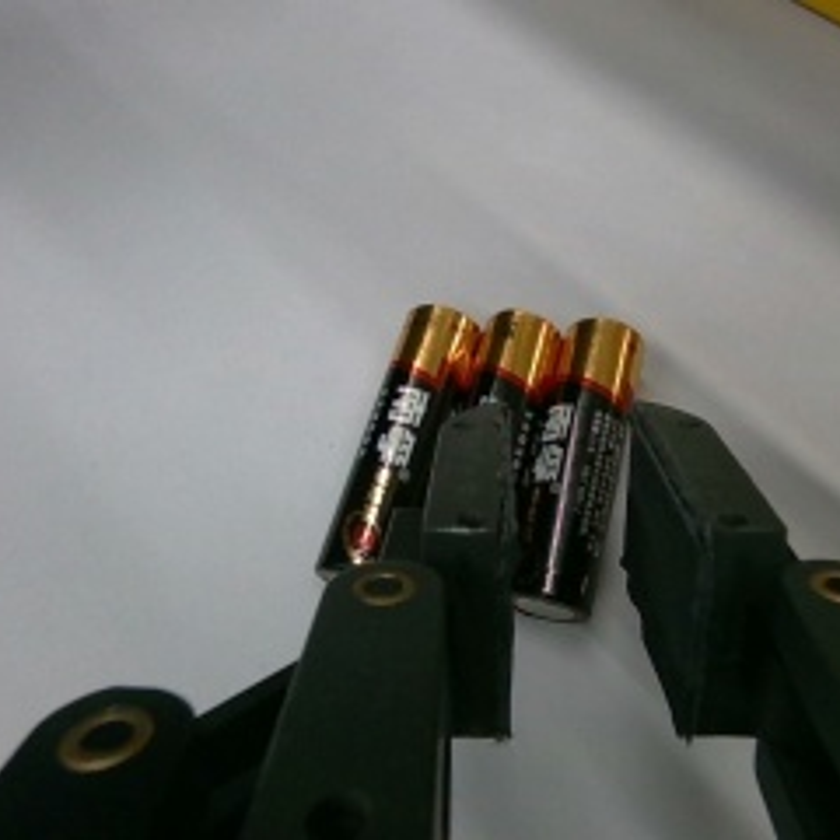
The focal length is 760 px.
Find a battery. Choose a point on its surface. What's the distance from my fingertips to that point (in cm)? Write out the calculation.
Where the fingertips would meet: pixel (566, 463), depth ≈ 11.2 cm
Battery: pixel (572, 474), depth ≈ 10.7 cm
Ahead = object depth - fingertip depth = 10.7 - 11.2 = -0.5 cm
Right of the fingertips ≈ 0.0 cm
Down from the fingertips ≈ 0.1 cm
Straight-line distance = √(ahead² + right² + down²) = √((-0.5)² + 0.0² + 0.1²) = 0.5 cm
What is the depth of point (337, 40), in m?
0.190
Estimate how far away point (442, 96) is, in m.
0.177
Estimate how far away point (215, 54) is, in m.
0.191
